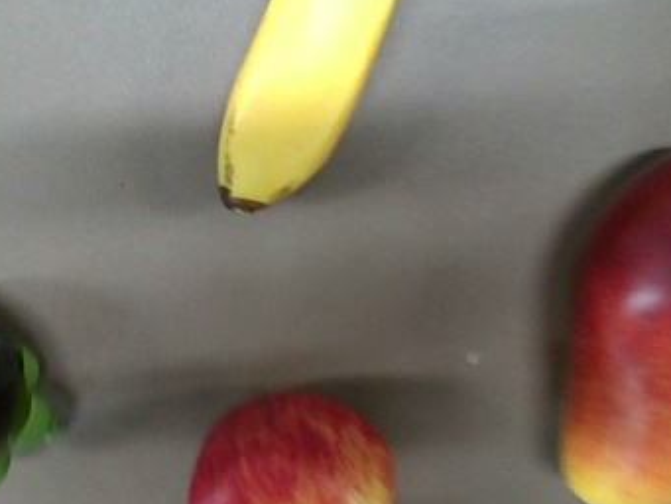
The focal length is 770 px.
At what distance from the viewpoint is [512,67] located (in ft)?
0.79

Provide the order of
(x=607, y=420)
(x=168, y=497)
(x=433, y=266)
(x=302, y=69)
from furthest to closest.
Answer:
(x=168, y=497) → (x=433, y=266) → (x=607, y=420) → (x=302, y=69)

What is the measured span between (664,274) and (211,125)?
141 mm

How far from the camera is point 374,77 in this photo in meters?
0.24

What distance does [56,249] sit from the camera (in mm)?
251

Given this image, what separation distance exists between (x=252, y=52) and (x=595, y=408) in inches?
5.79

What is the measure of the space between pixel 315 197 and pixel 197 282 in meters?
0.05

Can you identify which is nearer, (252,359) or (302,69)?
(302,69)

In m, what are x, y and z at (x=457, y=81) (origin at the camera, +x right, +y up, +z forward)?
(0.038, 0.053, 0.242)

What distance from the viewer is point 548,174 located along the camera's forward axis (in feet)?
0.83

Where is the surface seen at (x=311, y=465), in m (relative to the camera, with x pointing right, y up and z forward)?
(-0.007, -0.062, 0.221)

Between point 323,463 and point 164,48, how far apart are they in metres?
0.14

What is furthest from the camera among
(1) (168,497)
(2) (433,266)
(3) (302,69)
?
(1) (168,497)

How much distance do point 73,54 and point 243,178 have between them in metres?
0.07

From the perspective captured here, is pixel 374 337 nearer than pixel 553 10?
No

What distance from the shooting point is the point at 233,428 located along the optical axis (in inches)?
9.40

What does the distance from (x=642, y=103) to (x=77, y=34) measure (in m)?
0.18

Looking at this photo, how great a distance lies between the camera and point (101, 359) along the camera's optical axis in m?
0.26

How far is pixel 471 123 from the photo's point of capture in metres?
0.25

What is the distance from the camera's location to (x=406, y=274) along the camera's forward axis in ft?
0.85

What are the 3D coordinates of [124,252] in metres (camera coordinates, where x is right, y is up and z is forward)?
(-0.071, 0.000, 0.253)

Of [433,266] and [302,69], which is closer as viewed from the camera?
[302,69]

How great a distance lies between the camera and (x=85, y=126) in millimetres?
240
